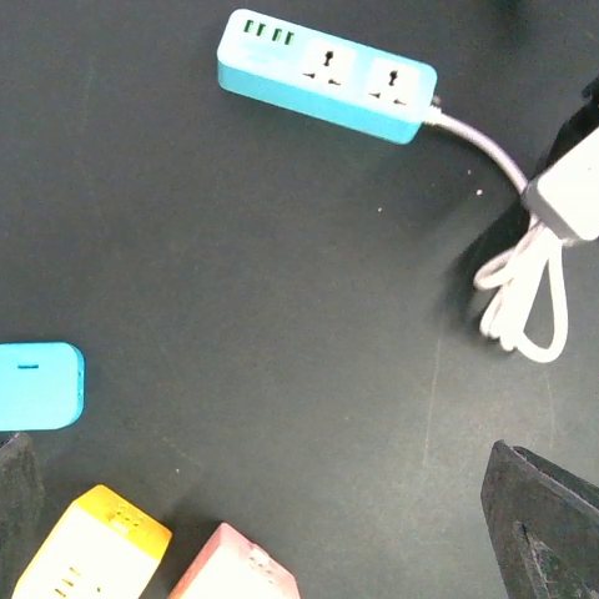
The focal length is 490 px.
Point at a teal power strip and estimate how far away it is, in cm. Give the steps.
Location: (287, 65)
Opposite edges: (219, 43), (427, 108)
Apparent size = √((427 − 219)² + (108 − 43)²) = 218 px
Actual size ≈ 15.6 cm
Distance from the camera = focal length × actual size / apparent size = 490 × 15.6 / 218 = 35.1 cm
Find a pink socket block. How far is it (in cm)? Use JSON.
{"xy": [231, 568], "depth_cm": 26.4}
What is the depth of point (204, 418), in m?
0.336
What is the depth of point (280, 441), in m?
0.336
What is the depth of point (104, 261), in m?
0.352
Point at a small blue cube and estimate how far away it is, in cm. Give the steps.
Location: (29, 389)
Opposite edges: (30, 343), (30, 429)
Apparent size = 429 − 343 = 86 px
Actual size ≈ 5.6 cm
Distance from the camera = focal length × actual size / apparent size = 490 × 5.6 / 86 = 31.9 cm
